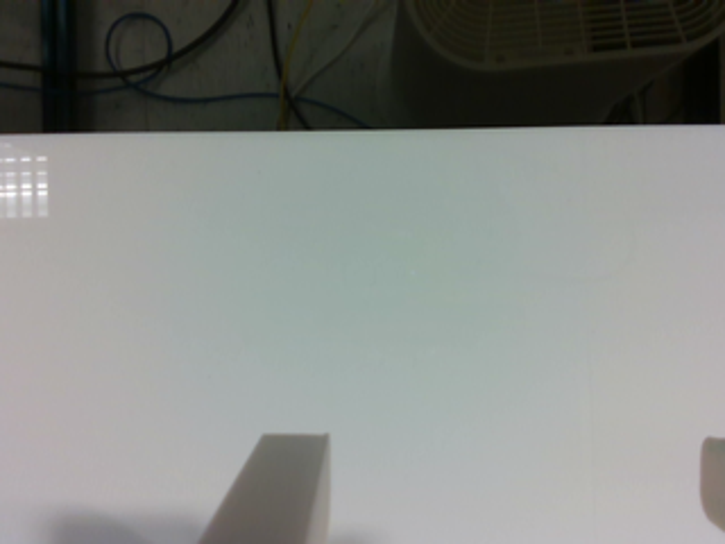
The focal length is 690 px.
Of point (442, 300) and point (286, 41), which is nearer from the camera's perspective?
point (442, 300)

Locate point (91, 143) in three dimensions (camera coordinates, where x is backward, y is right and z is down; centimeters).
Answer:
(-30.0, -11.7, -5.4)

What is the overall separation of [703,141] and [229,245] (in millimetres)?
208

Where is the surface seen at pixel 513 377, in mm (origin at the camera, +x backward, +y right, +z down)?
(-300, 64, 46)

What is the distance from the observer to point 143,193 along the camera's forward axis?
30.0cm

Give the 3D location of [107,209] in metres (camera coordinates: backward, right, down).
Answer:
(-0.300, -0.110, -0.026)

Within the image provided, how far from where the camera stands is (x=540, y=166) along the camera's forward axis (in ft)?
0.984

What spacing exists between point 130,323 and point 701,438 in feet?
0.820

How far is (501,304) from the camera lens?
0.300 metres

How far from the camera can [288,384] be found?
11.83 inches

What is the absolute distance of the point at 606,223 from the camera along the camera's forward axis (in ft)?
0.984

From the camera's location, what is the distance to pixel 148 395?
301mm

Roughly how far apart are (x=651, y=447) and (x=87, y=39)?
4.020 ft

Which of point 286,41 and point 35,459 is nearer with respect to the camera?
point 35,459

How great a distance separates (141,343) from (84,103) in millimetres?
1076

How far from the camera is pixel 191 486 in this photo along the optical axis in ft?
0.988

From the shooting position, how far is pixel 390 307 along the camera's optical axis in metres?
0.300

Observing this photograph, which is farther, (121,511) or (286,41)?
(286,41)

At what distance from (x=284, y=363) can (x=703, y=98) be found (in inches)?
43.73

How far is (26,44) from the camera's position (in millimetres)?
1236

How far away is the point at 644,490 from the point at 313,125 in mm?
1024
